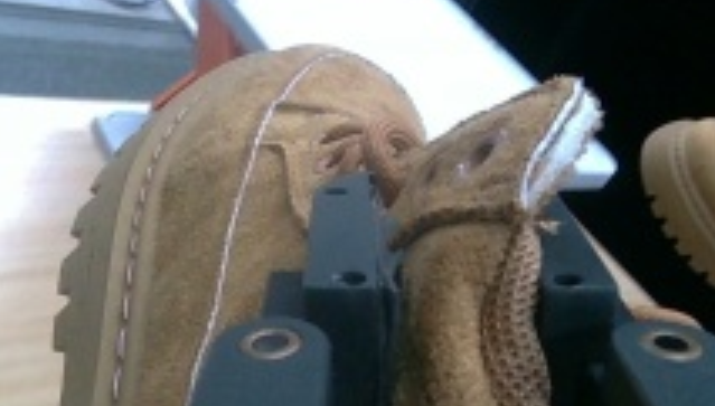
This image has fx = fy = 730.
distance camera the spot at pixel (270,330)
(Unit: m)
Approx. 0.078 m

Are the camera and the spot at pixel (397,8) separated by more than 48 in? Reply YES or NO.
NO

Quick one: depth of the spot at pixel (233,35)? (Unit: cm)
Approx. 40.2 cm

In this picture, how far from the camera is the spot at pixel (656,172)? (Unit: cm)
Approx. 58.9 cm

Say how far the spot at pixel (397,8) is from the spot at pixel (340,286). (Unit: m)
Approx. 0.463 m

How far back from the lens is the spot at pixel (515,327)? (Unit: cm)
Approx. 8.5 cm

